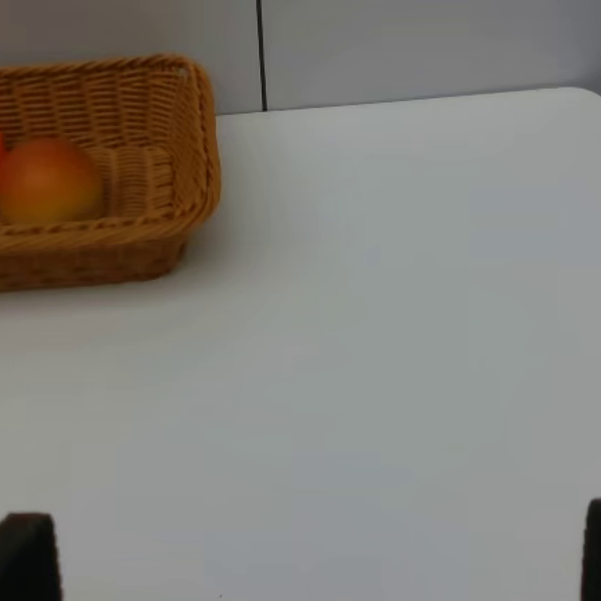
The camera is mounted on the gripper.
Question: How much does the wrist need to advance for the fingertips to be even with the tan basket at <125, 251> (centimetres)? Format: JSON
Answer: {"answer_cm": 39.7}

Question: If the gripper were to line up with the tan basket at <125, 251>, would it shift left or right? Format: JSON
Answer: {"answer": "left"}

